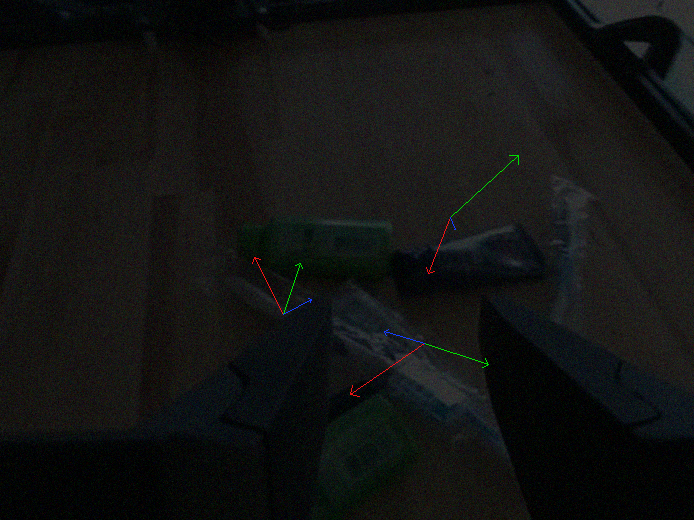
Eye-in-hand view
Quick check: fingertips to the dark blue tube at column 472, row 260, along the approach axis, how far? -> 20.5 centimeters
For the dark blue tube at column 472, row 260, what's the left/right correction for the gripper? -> right by 5.6 centimeters
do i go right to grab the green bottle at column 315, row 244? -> no
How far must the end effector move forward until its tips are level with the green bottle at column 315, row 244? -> 20.7 centimeters
